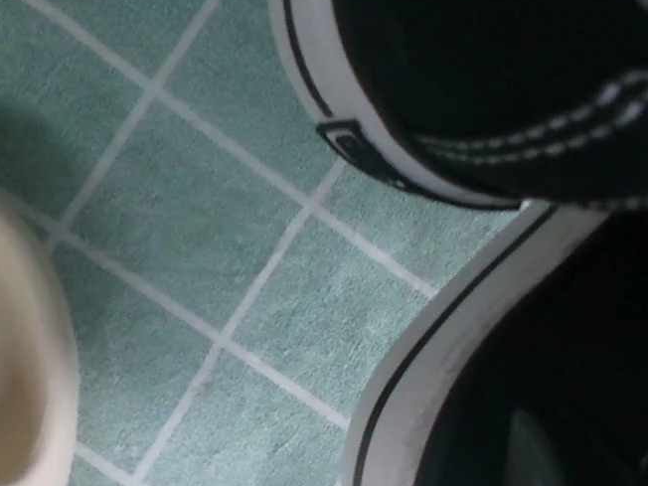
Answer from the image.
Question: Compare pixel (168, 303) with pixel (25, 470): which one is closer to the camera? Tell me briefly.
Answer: Pixel (25, 470), I think.

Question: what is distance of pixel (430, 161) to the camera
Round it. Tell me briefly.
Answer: The depth is 13 centimetres.

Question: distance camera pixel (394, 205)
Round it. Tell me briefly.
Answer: The camera is 23 centimetres from pixel (394, 205).

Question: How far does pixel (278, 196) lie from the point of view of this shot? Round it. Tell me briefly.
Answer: It's 22 centimetres away.

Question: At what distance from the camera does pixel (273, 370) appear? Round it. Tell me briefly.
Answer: Around 23 centimetres.

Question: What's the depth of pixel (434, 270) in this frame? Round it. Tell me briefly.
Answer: About 24 centimetres.

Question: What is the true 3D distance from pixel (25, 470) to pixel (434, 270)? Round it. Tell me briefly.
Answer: roughly 11 centimetres

